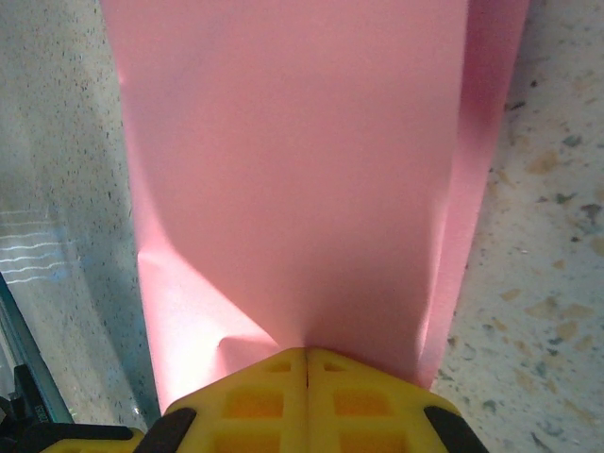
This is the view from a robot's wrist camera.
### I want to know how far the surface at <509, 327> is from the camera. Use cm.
I'd say 6.3 cm.

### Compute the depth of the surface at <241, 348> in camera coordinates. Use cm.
Its depth is about 11.5 cm.

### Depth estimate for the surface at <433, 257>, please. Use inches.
2.8 in or so.

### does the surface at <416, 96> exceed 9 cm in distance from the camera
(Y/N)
N.

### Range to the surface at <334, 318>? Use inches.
About 3.4 in.

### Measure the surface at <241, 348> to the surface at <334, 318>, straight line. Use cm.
Looks like 4.1 cm.

